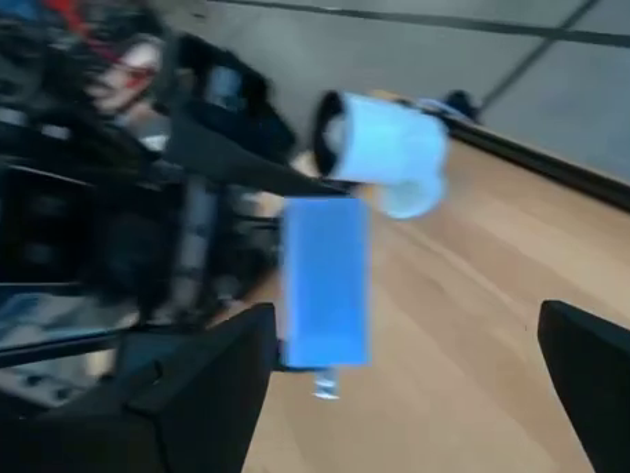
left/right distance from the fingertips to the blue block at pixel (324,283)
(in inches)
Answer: left by 1.0
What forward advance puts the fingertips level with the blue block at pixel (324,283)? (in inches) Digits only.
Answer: 1.6
